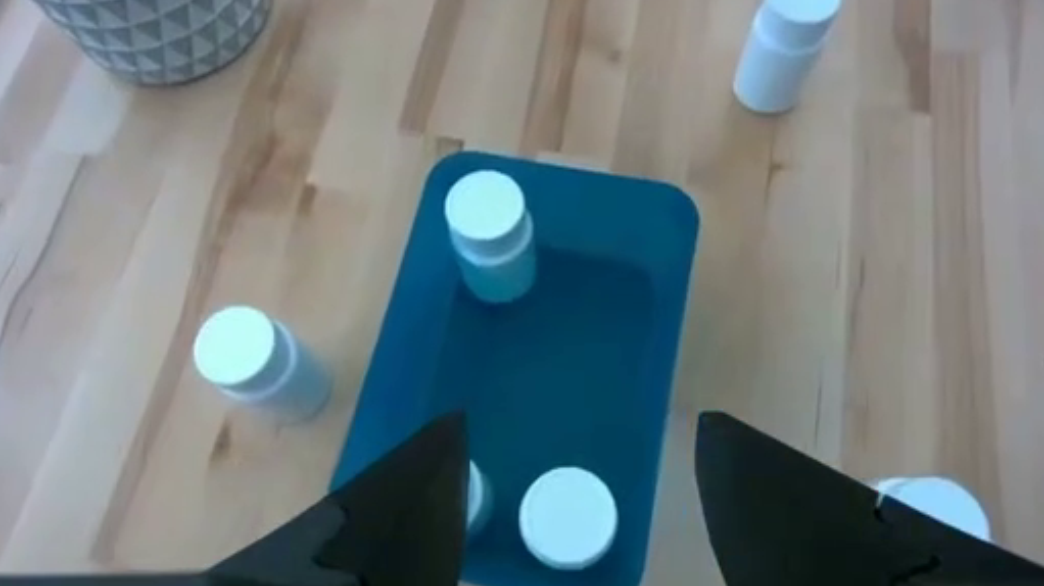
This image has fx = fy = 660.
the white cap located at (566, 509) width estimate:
1.4 inches
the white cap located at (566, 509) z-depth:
9.7 inches
